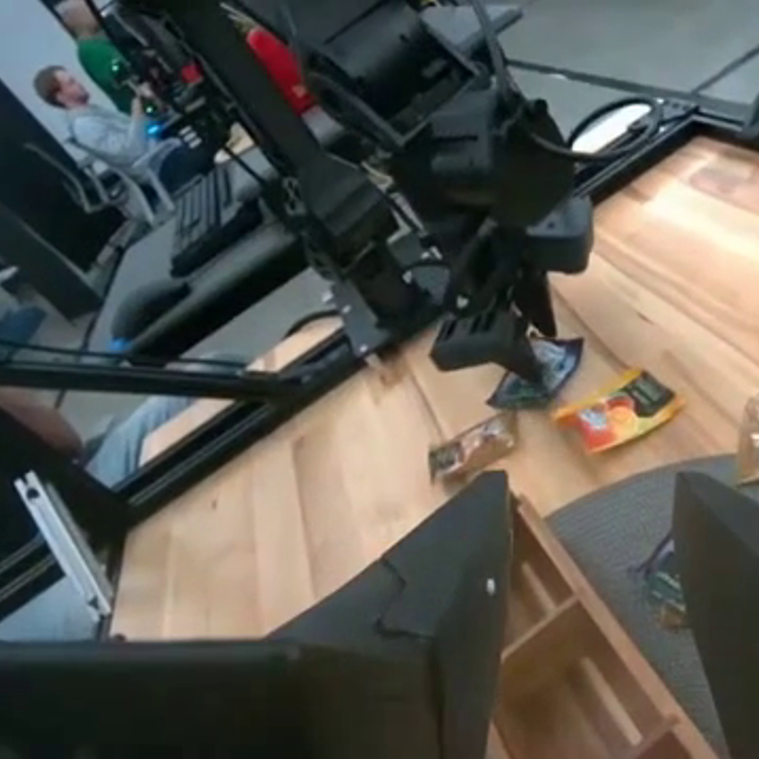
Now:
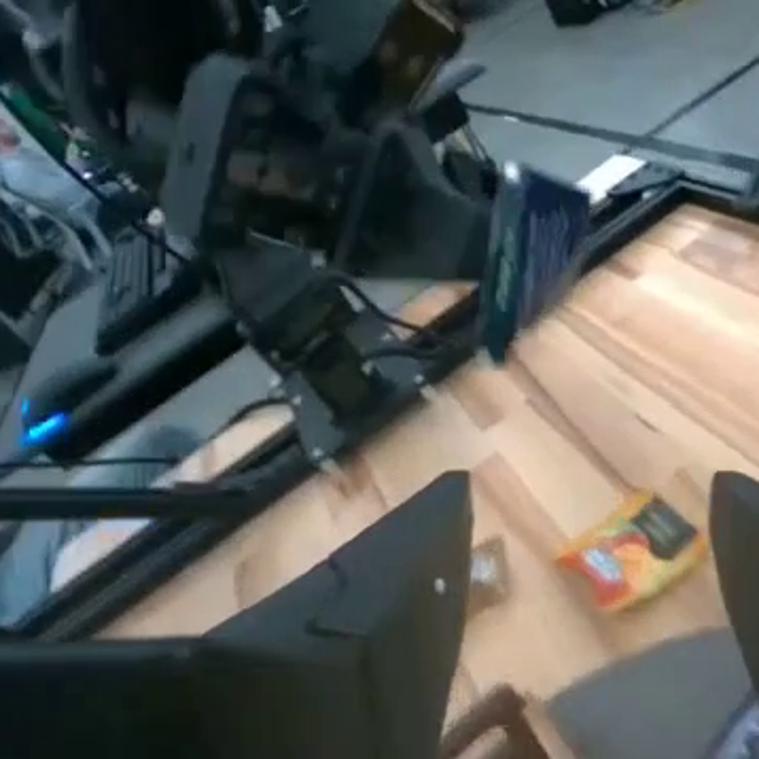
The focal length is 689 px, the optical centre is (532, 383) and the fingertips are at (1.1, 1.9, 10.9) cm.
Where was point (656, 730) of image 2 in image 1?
[623, 533]
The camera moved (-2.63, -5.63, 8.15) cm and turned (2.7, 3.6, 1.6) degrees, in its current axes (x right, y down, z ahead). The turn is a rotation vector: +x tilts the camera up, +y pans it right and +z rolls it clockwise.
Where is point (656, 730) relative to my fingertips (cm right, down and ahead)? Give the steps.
Match in image 1: (623, 533)
Lens distortion: small
With the camera's turn undone = (623, 533) rotated by (-2.7, -3.6, -1.6) degrees = (585, 564)
Shift in y = 564 - 730 = -166 px
Pixels from centre = 564 - 383 = 181 px
Depth = (focal length · move down - pixels from centre · move ahead) / shift = (689 · (-5.63) - 181 · 8.15) / (-166) = (-3879.07 - 1475.15) / (-166) = -5354.22 / (-166) = 32.3 cm
Right of the camera ≈ 5.9 cm
Down from the camera ≈ 16.4 cm
From the fingertips = (right, down, depth) - fingertips = (5.9, 16.4, 32.3) - (1.1, 1.9, 10.9) = (4.8, 14.5, 21.4) cm
Between the fingers? no
